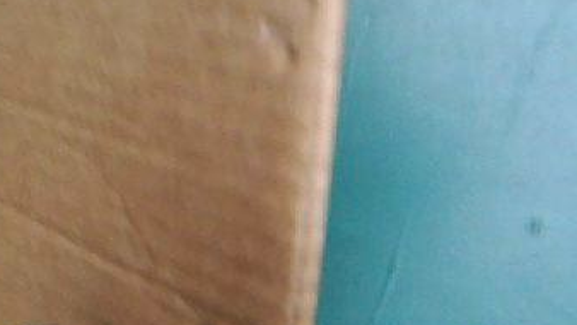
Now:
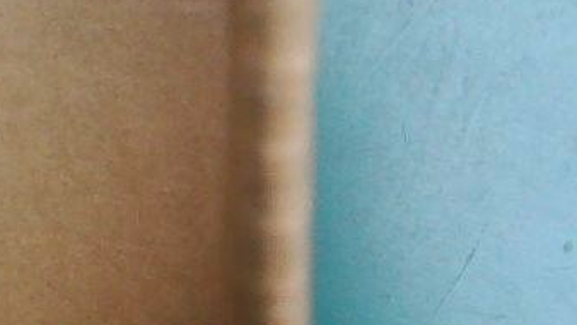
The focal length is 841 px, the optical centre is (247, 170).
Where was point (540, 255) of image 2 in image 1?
[493, 247]
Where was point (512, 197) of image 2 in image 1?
[434, 167]
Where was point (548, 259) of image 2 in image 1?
[507, 249]
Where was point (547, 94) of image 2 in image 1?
out of view
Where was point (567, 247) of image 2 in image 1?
[533, 225]
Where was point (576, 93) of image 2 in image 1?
out of view
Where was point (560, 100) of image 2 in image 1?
out of view
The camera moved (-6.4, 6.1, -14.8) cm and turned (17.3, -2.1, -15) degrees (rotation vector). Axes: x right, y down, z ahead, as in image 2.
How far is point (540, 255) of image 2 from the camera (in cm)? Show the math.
Same point in image 1: (493, 247)
Lens distortion: small
Corrected for the turn = (493, 247) rotated by (-17.3, 2.1, 15) degrees = (484, 593)
Disparity in y = 593 − 255 = 338 px
Pixels from centre = 593 − 170 = 423 px
Depth = (focal length × move down − pixels from centre × move ahead) ÷ disparity = (841 × 6.1 − 423 × (-14.8)) ÷ 338 = (5130.1 − (-6260.4)) ÷ 338 = 11390.5 ÷ 338 = 33.7 cm
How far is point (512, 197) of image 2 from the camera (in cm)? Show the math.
Same point in image 1: (434, 167)
Lens distortion: small
Corrected for the turn = (434, 167) rotated by (-17.3, 2.1, 15) degrees = (437, 484)
Disparity in y = 484 − 197 = 287 px
Pixels from centre = 484 − 170 = 314 px
Depth = (focal length × move down − pixels from centre × move ahead) ÷ disparity = (841 × 6.1 − 314 × (-14.8)) ÷ 287 = (5130.1 − (-4647.2)) ÷ 287 = 9777.3 ÷ 287 = 34.1 cm
